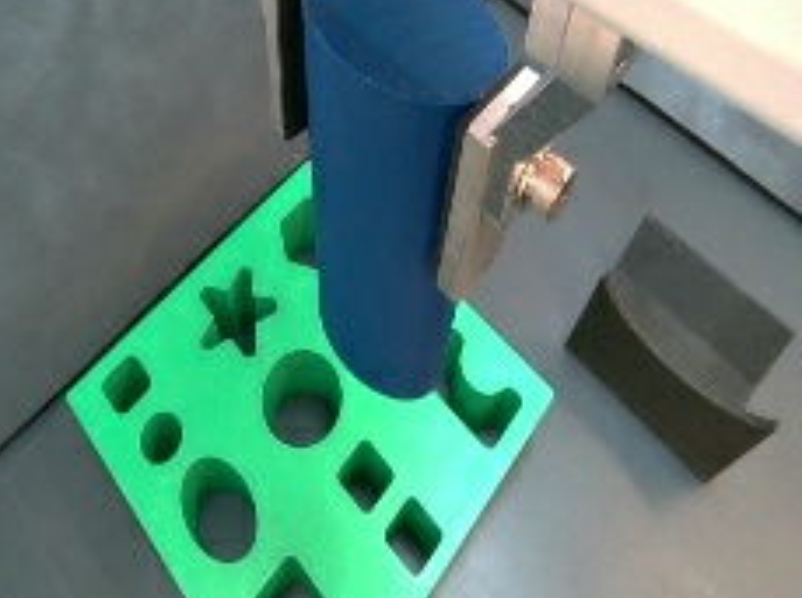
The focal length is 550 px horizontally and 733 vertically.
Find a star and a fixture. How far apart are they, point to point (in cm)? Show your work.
Star: pixel (239, 319), depth ≈ 42.2 cm
Fixture: pixel (677, 340), depth ≈ 43.1 cm
Difference in the image plane ≈ 34.4 cm
Depth difference = 43.1 - 42.2 = 0.9 cm
Straight-line distance = √(difference in the image plane² + depth difference²) = √(34.4² + 0.9²) = 34.4 cm
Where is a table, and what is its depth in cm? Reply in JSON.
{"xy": [656, 578], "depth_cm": 36.4}
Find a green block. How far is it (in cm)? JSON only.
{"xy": [218, 494], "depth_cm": 38.0}
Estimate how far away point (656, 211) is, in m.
0.493
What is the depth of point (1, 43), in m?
0.368
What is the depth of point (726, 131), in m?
0.526
